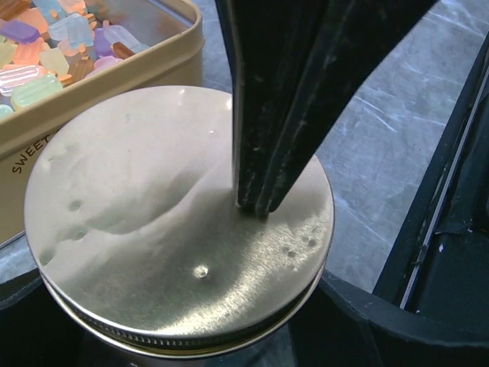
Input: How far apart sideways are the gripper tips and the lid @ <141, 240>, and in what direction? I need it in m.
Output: left 0.009 m
